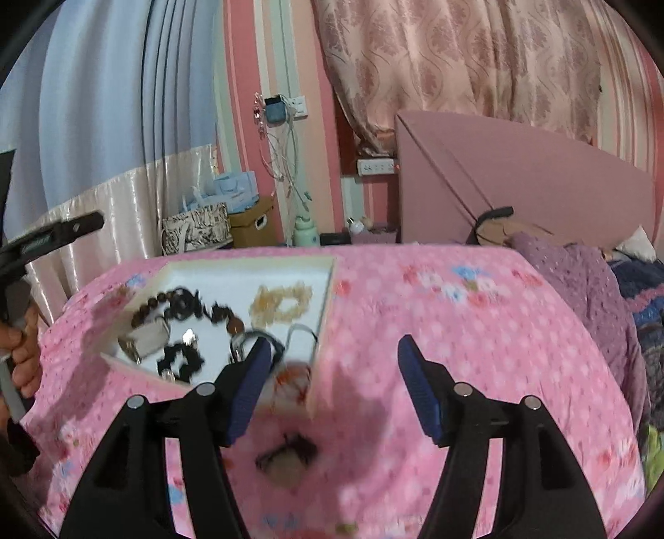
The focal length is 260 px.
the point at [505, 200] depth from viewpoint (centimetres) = 82.4
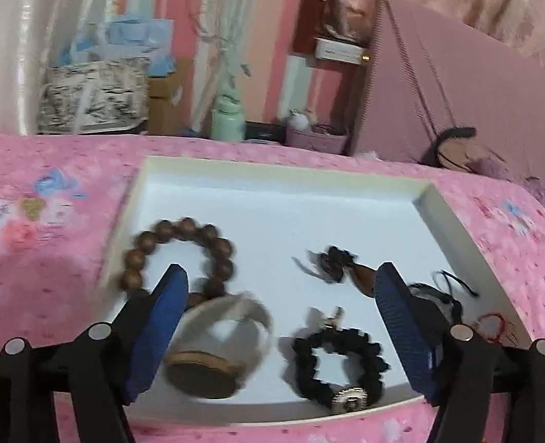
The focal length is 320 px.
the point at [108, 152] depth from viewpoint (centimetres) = 33.2
